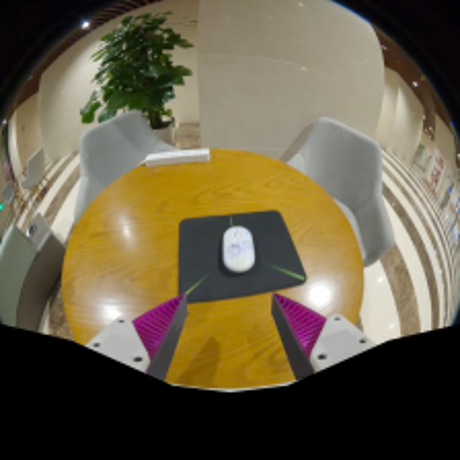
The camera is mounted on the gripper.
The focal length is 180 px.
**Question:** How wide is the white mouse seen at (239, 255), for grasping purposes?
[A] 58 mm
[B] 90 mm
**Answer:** A

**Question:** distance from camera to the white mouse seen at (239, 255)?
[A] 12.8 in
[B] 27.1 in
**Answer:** A

